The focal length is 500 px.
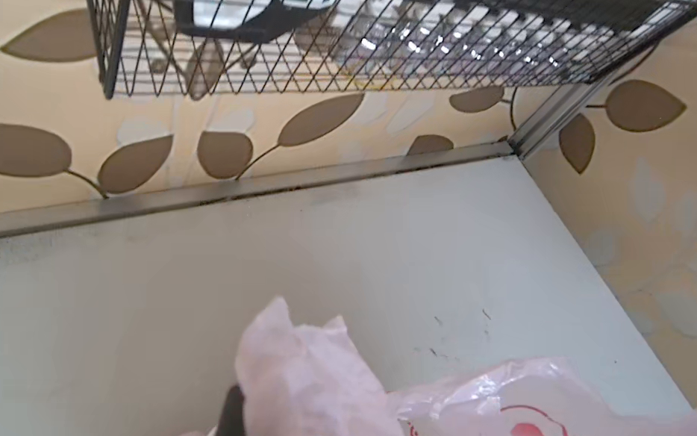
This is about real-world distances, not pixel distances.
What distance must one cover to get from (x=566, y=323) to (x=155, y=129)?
558mm

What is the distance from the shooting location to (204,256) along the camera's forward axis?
1.761 ft

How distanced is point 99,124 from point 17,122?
71 millimetres

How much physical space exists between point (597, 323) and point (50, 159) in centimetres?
69.3

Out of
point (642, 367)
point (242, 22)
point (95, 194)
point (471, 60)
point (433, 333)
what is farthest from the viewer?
point (642, 367)

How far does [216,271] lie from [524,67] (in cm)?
35.6

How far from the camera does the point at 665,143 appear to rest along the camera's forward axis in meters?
0.756

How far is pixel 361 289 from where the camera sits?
0.605 m

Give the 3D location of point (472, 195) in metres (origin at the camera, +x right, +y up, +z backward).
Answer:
(0.170, 0.036, -0.766)

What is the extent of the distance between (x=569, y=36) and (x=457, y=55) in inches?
2.97

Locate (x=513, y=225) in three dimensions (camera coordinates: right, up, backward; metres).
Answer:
(0.224, -0.002, -0.770)

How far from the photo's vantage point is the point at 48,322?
0.439 metres

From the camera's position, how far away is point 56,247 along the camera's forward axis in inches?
18.54

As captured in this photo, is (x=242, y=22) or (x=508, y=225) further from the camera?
(x=508, y=225)

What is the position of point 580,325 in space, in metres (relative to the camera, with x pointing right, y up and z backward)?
(0.284, -0.119, -0.725)

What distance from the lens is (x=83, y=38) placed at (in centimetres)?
35.2

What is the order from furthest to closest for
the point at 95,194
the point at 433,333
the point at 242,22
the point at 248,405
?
the point at 433,333 → the point at 95,194 → the point at 242,22 → the point at 248,405

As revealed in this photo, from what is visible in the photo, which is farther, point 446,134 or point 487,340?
point 446,134

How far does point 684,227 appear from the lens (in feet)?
2.506

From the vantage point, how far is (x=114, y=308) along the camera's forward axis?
47.1 cm

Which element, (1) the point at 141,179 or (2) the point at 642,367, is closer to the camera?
(1) the point at 141,179

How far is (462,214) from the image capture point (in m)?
0.739

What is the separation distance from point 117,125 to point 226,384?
0.833 feet
